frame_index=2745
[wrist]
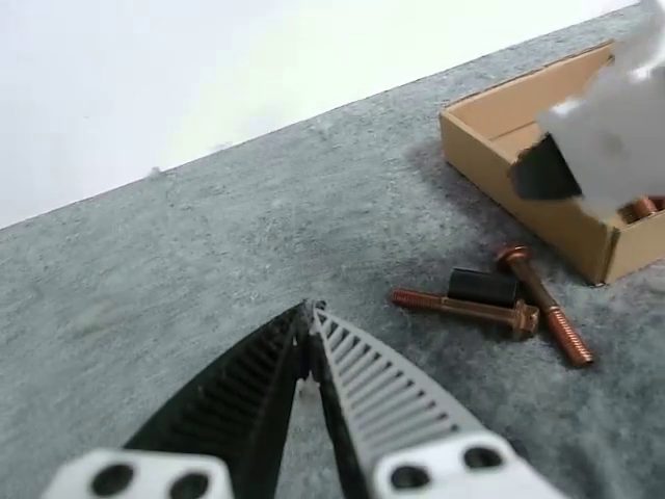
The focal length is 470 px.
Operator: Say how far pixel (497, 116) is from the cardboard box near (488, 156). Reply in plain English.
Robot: Straight line: 7.2 cm.
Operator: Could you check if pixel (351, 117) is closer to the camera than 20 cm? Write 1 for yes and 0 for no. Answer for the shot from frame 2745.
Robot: 0
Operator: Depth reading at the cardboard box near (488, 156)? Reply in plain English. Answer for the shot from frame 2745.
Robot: 28.8 cm.
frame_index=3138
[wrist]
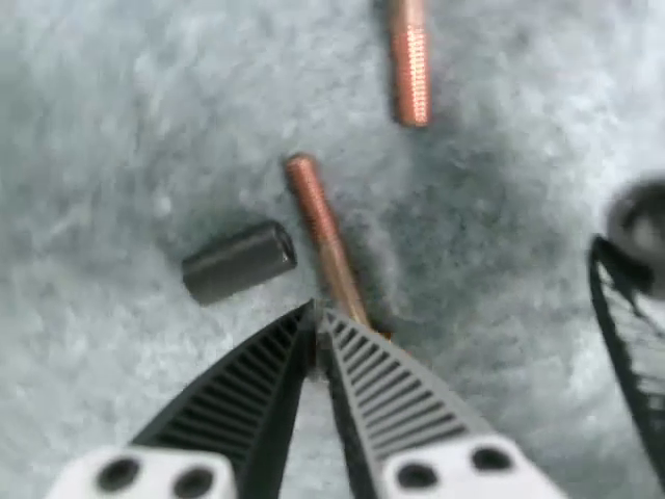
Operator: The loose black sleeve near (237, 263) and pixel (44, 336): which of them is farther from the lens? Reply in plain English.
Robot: Pixel (44, 336) is further away.
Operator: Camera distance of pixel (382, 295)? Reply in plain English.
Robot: Estimated at 16.2 cm.
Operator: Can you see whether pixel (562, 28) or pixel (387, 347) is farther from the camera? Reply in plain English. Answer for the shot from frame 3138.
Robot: Pixel (562, 28) is further away.
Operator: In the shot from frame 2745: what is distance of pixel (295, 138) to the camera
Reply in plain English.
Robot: I'd say 43.0 cm.
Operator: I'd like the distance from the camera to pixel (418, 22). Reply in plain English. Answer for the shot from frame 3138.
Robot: Its depth is about 13.3 cm.
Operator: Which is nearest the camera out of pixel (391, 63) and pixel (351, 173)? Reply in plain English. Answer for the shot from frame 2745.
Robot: That would be pixel (351, 173).
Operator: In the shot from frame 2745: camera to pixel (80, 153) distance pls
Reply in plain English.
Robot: 41.0 cm from the camera.
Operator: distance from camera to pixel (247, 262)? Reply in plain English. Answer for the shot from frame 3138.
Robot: Depth: 14.8 cm.
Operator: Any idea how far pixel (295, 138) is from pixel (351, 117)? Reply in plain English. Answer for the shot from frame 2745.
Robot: Roughly 5.6 cm in a straight line.
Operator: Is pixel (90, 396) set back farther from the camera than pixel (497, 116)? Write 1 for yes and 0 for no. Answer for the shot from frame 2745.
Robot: 0
